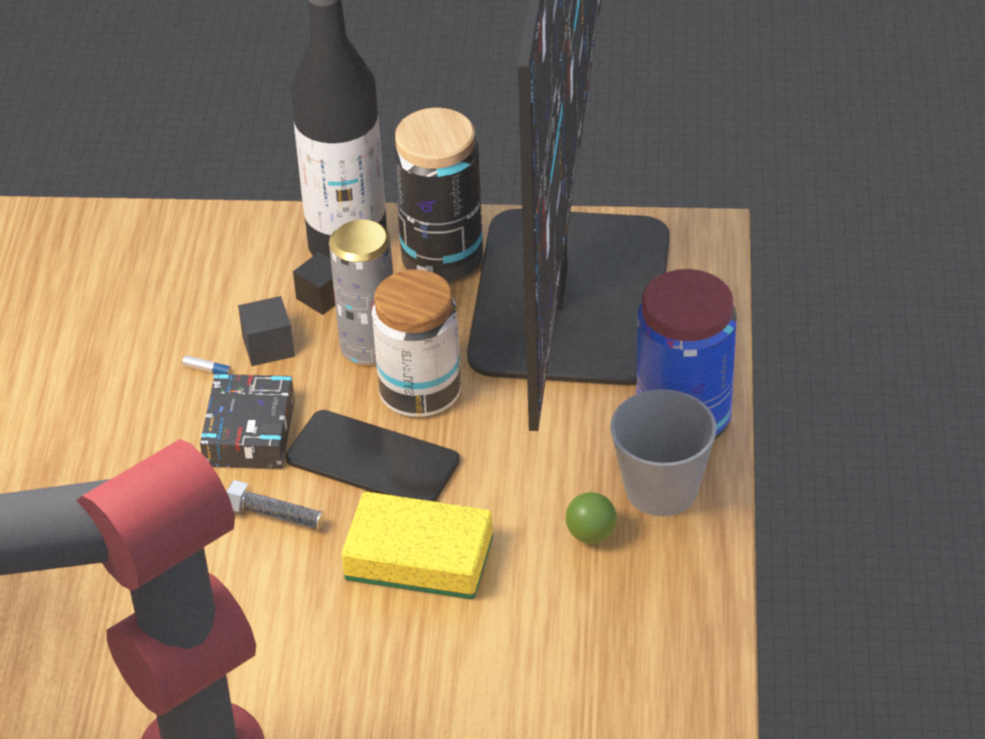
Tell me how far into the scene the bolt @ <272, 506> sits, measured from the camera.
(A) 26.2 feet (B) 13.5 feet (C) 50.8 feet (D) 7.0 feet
D
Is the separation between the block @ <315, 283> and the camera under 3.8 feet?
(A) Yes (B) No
B
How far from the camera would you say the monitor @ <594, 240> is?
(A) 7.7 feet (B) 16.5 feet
A
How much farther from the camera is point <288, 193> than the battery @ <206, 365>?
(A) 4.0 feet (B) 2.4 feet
A
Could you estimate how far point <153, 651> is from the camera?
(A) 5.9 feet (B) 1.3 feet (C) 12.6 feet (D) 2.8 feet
A
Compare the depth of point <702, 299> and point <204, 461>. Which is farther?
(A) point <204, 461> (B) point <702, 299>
B
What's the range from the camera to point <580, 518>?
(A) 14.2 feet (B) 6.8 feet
B
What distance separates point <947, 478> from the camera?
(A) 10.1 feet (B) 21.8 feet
A
